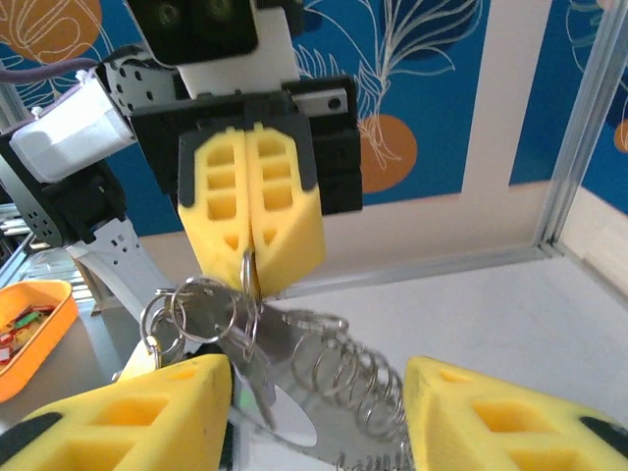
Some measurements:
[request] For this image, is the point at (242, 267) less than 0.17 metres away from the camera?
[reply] yes
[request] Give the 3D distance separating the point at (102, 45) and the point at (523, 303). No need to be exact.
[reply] approx 0.85 metres
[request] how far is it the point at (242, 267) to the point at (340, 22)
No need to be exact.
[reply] Roughly 0.60 metres in a straight line.
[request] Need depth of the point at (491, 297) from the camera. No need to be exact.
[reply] Maybe 0.74 metres.
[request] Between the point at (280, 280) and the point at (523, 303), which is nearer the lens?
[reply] The point at (280, 280), I think.
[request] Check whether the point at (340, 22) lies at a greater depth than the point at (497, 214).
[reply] no
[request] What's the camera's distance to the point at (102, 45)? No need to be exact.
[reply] Roughly 0.58 metres from the viewpoint.
